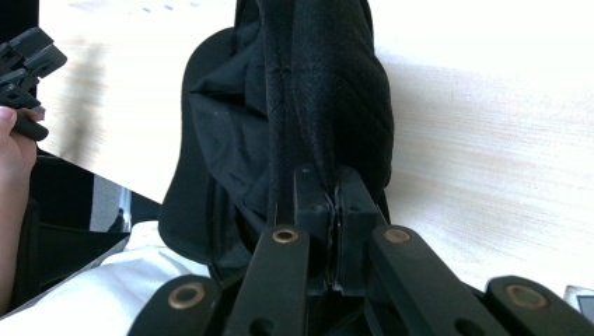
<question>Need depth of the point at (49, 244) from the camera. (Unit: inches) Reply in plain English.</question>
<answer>Seen from the camera, the point at (49, 244) lies at a depth of 21.1 inches.</answer>
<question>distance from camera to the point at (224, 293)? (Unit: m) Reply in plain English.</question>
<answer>The estimated depth of the point at (224, 293) from the camera is 0.059 meters.</answer>
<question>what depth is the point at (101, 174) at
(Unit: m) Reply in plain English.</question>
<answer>The point at (101, 174) appears at a camera distance of 0.461 meters.</answer>
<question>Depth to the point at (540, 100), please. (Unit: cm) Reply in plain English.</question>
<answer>Relative to the camera, the point at (540, 100) sits at a depth of 19.5 centimeters.</answer>
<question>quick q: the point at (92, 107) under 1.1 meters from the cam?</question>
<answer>yes</answer>
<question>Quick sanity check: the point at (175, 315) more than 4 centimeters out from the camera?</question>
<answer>yes</answer>
